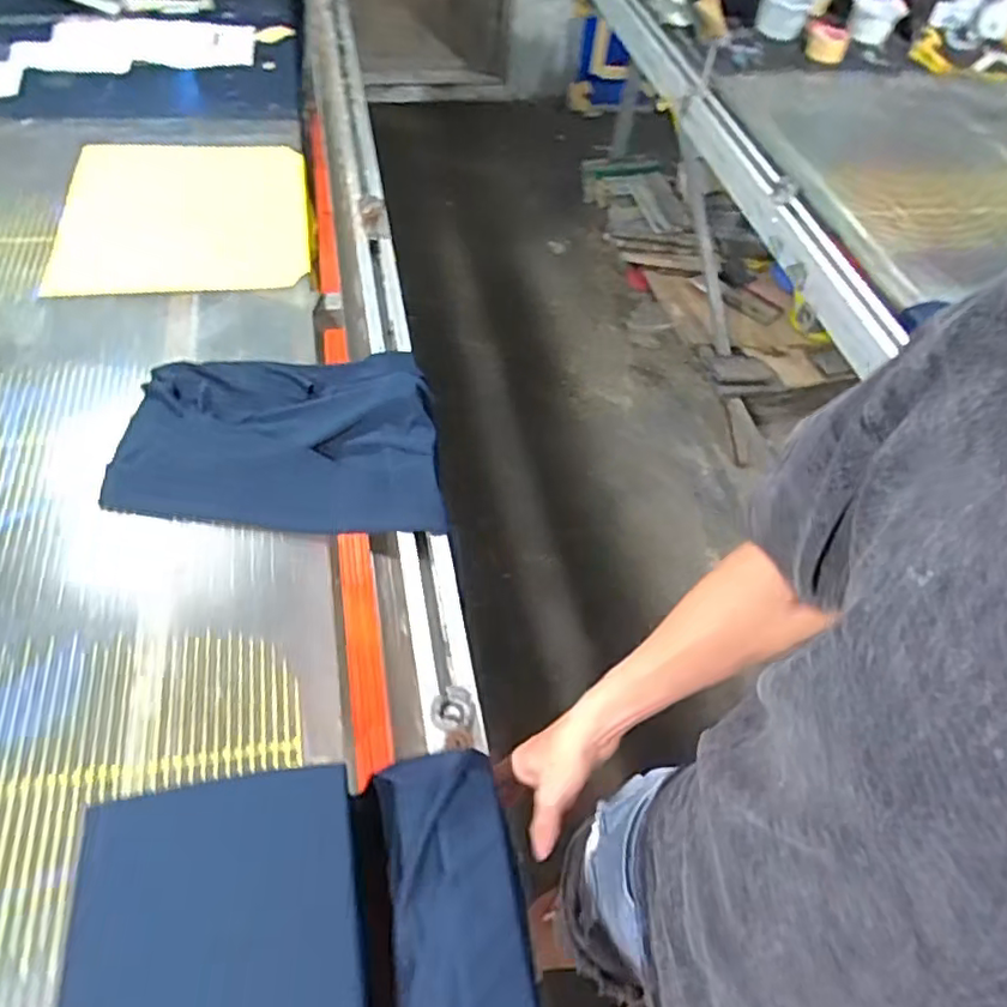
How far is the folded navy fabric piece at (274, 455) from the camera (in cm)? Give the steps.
Endpoints: (105, 468), (438, 468)
Actual size ≈ 38.2 cm
Apparent size = 438 - 105 = 333 px
Focal length ≈ 710 px
Depth = focal length · actual size / apparent size = 710 · 38.2 / 333 = 81.4 cm
